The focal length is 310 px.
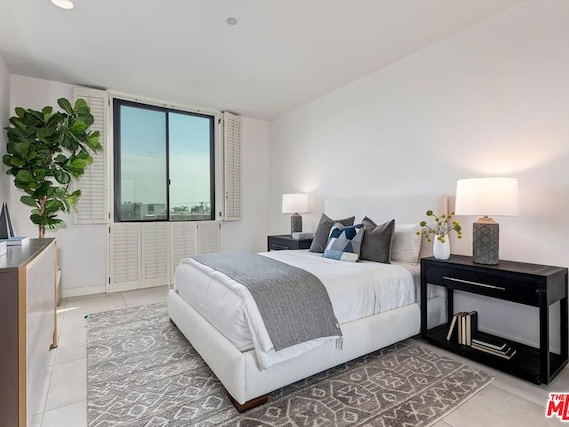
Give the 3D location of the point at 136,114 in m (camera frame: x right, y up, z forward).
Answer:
(-2.16, 1.44, 4.38)

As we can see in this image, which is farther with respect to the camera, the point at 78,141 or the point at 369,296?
the point at 78,141

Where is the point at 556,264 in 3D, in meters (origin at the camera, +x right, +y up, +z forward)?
(1.98, -0.37, 2.30)

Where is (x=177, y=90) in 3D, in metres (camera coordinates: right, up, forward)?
(-1.44, 1.65, 4.05)

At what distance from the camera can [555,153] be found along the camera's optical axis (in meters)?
2.31

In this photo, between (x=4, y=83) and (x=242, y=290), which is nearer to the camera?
(x=242, y=290)

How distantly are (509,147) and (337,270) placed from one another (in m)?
1.73

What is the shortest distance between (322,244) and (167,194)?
2.61 metres

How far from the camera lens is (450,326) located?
8.27ft

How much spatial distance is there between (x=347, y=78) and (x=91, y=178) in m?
3.52

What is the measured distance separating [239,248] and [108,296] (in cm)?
209

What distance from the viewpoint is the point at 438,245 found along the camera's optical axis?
8.37ft

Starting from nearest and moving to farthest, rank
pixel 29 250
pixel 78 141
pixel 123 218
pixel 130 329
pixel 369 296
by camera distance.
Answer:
1. pixel 29 250
2. pixel 369 296
3. pixel 130 329
4. pixel 78 141
5. pixel 123 218

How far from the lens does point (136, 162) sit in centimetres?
439

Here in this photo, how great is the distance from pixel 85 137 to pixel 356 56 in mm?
3160

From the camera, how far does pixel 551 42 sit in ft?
7.62

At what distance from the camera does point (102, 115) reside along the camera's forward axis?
3941 millimetres

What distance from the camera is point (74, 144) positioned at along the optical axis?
3361 mm

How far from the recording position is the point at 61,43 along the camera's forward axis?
2871 mm

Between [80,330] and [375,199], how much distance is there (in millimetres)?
3261

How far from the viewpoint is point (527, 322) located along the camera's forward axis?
245 cm

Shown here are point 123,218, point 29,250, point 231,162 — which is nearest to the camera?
point 29,250

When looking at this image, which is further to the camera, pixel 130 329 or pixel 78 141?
pixel 78 141
